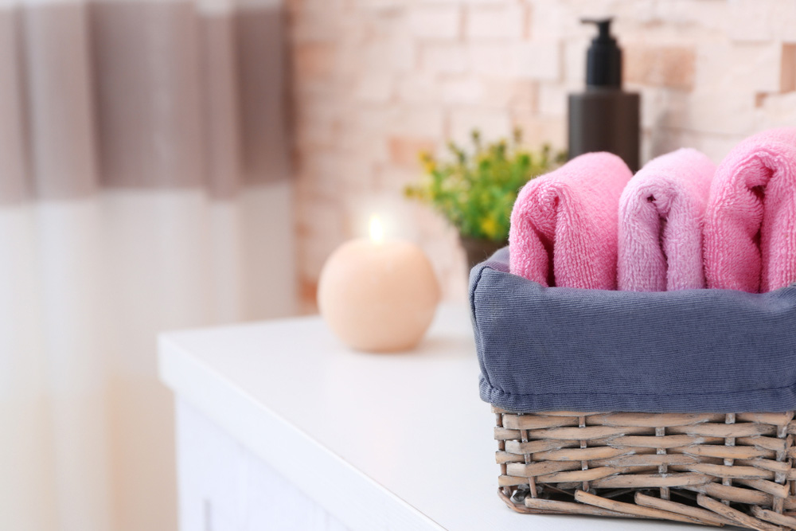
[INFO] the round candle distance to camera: 1.2 m
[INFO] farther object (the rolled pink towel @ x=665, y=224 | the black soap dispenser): the black soap dispenser
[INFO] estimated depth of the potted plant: 1.2 m
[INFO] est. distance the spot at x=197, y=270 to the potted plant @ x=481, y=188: 0.5 m
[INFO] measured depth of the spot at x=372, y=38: 1.6 m
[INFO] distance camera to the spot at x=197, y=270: 1.6 m
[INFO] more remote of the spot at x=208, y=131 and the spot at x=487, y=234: the spot at x=208, y=131
